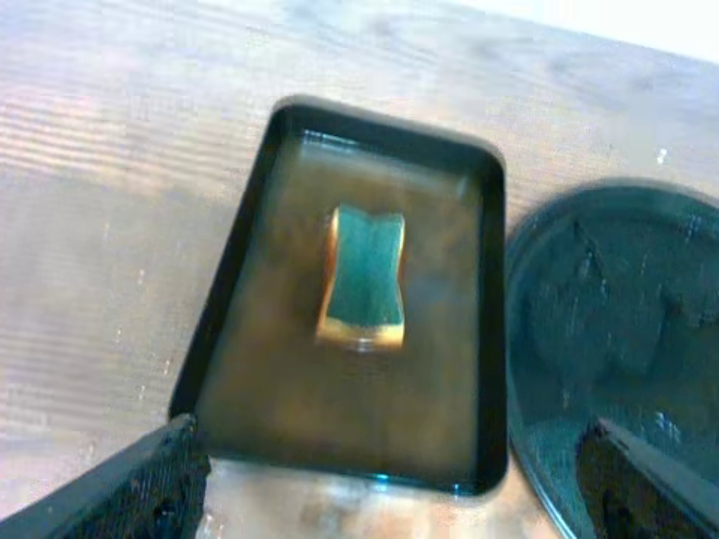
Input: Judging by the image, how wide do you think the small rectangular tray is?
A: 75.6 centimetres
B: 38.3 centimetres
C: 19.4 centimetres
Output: C
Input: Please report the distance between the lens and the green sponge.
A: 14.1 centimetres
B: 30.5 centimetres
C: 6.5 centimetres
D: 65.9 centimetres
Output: B
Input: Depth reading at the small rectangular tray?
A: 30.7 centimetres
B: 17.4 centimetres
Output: A
